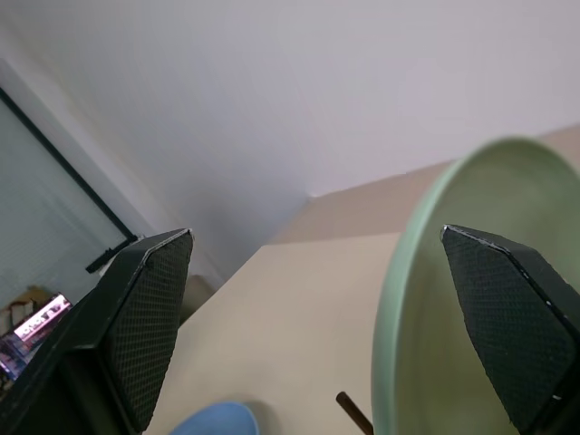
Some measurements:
depth reading for the spot at pixel <463, 253>: 4 in
the spot at pixel <497, 251> z distance from camera: 3 in
the spot at pixel <120, 264> observed depth: 3 in
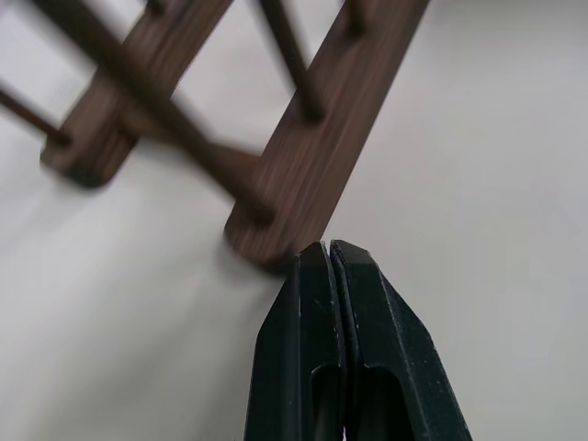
depth reading for the spot at pixel <239, 285>: 5 in
the spot at pixel <382, 288> z distance from camera: 3 in
the spot at pixel <255, 231> observed depth: 4 in
